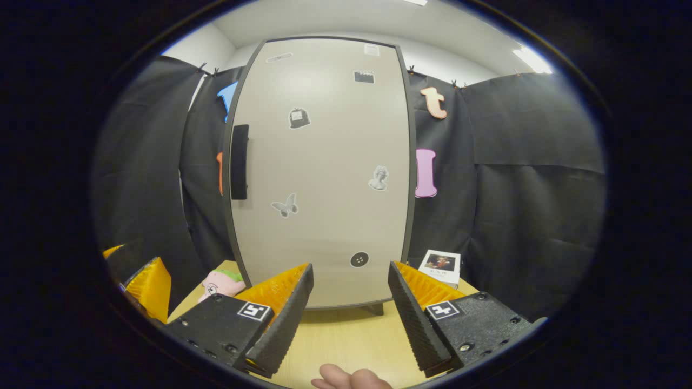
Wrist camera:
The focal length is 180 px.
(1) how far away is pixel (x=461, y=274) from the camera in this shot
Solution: Approx. 1.115 metres.
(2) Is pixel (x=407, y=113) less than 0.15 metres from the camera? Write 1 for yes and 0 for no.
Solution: 0
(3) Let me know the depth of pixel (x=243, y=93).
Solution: Approx. 0.211 metres.
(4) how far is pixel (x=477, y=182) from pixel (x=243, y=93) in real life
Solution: Approx. 1.380 metres.
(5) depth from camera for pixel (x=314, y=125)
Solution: Approx. 0.259 metres.
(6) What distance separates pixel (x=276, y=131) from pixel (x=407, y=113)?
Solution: Approx. 0.247 metres.
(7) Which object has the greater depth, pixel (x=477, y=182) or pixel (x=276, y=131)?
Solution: Pixel (x=477, y=182).
